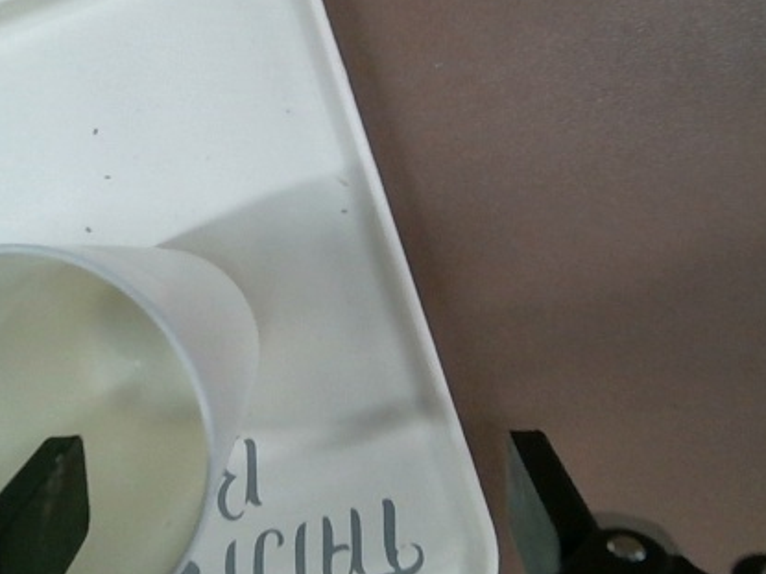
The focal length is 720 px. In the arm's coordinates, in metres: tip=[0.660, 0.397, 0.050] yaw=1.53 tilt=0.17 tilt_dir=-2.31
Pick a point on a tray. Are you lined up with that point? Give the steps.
Tray: pixel (144, 95)
Going straight down, the gripper lands at: (327, 387)
Offset right in the image ≈ -0.054 m
Offset up in the image ≈ 0.087 m
Image right, in the arm's axes = (cos(yaw), sin(yaw)) = (cos(1.53), sin(1.53)) = (0.041, 0.999)
Image up, in the arm's axes = (-sin(yaw), cos(yaw)) = (-0.999, 0.041)
Move = offset right * image right + offset up * image up = -0.054 * (0.041, 0.999) + 0.087 * (-0.999, 0.041) = (-0.089, -0.050) m
New position = tip + move = (0.660, 0.397) + (-0.089, -0.050) = (0.571, 0.347) m
Length of the move = sqrt((-0.089)^2 + (-0.050)^2) = 0.102 m
Lined up (within 0.02 m)? 0.102 >= 0.02, so no
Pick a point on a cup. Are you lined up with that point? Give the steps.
Cup: pixel (10, 347)
Going straight down, the gripper lands at: (327, 387)
Offset right in the image ≈ -0.081 m
Offset up in the image ≈ 0.018 m
Image right, in the arm's axes = (cos(yaw), sin(yaw)) = (cos(1.53), sin(1.53)) = (0.041, 0.999)
Image up, in the arm's axes = (-sin(yaw), cos(yaw)) = (-0.999, 0.041)
Move = offset right * image right + offset up * image up = -0.081 * (0.041, 0.999) + 0.018 * (-0.999, 0.041) = (-0.021, -0.080) m
New position = tip + move = (0.660, 0.397) + (-0.021, -0.080) = (0.639, 0.317) m
Length of the move = sqrt((-0.021)^2 + (-0.080)^2) = 0.083 m
Lined up (within 0.02 m)? 0.083 >= 0.02, so no
